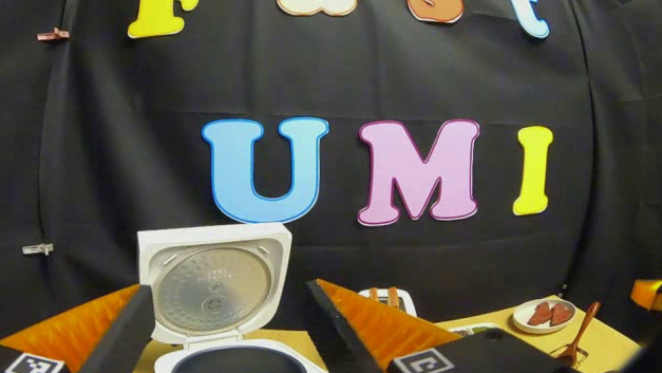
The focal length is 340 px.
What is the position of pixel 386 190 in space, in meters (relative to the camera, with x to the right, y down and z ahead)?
(0.153, 0.016, 0.914)

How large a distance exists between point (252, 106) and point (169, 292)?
59.0 cm

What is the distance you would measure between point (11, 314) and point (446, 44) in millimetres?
1554

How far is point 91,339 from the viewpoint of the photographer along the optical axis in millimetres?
86

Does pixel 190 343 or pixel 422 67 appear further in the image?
pixel 422 67

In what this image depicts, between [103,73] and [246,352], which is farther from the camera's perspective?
[103,73]

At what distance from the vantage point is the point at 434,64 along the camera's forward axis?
90.9cm

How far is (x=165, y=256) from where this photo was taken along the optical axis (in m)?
0.42

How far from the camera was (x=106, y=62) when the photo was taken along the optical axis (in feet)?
2.50

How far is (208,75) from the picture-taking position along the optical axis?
0.82 metres

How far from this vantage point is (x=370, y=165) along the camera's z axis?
2.978 feet

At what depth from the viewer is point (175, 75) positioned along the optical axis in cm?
80.5

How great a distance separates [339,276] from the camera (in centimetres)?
91.7

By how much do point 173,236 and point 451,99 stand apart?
832mm

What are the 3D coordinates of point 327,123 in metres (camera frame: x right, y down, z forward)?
(-0.006, -0.187, 0.883)

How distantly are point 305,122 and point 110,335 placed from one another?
823 millimetres

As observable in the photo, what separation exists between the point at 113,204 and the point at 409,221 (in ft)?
2.70

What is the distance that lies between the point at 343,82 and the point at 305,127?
0.18 metres

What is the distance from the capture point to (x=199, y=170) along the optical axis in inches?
32.99

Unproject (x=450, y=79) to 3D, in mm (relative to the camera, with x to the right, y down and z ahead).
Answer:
(372, -325, 917)

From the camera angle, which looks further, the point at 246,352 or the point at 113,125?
the point at 113,125
